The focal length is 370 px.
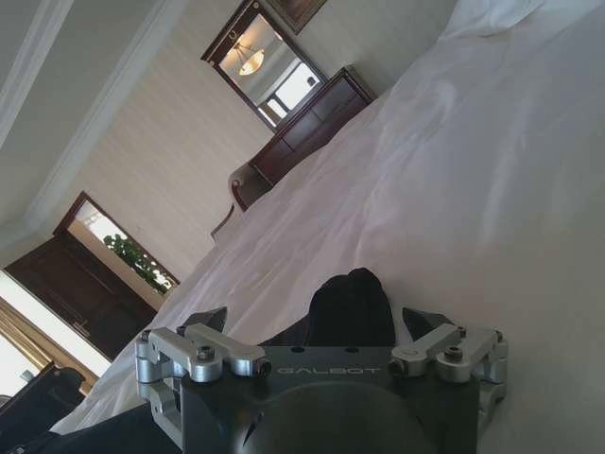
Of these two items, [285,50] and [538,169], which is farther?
[285,50]

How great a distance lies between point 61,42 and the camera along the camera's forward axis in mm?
2706

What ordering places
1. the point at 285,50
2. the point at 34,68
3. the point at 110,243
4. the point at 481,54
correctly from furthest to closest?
the point at 110,243 → the point at 285,50 → the point at 34,68 → the point at 481,54

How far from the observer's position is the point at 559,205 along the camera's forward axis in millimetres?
164

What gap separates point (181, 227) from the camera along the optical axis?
4.21m

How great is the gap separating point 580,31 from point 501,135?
13.7 cm

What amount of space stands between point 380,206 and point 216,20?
3.51 metres

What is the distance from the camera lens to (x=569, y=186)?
0.17 metres

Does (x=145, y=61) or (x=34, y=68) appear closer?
(x=34, y=68)

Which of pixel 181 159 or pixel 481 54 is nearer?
pixel 481 54

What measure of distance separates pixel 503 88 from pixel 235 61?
3.41 meters

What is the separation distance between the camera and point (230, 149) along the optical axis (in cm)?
370.2

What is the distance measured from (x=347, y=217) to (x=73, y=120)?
4107mm

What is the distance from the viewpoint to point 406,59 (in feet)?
9.91

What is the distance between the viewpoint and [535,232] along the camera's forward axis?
16.4 cm

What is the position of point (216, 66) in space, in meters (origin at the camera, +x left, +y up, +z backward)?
(0.750, 1.482, -3.338)

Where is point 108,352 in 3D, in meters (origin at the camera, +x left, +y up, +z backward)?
(2.174, -1.395, -4.192)

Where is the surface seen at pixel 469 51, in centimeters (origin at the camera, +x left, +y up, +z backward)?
(-30.3, 31.8, -65.3)

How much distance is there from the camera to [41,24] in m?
2.55

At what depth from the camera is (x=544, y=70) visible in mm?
278

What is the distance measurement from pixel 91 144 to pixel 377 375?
15.103ft

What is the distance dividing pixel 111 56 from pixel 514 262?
3931 mm

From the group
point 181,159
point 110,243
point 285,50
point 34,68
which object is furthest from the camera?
point 110,243
